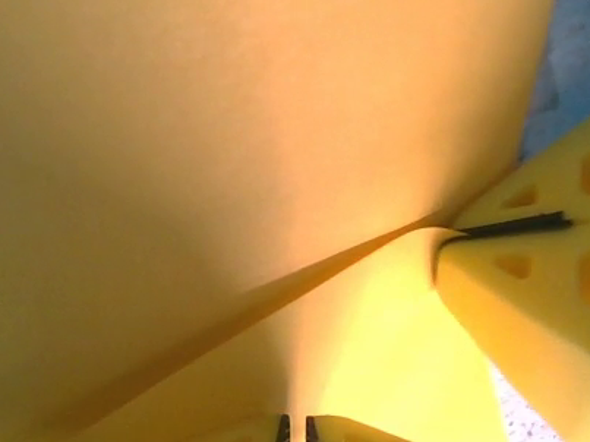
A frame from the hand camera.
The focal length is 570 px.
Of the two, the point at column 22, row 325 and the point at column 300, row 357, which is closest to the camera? the point at column 22, row 325
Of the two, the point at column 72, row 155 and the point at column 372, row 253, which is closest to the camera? the point at column 72, row 155
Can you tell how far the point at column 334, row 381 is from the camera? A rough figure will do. 4 in
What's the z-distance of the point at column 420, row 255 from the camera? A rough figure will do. 4 in
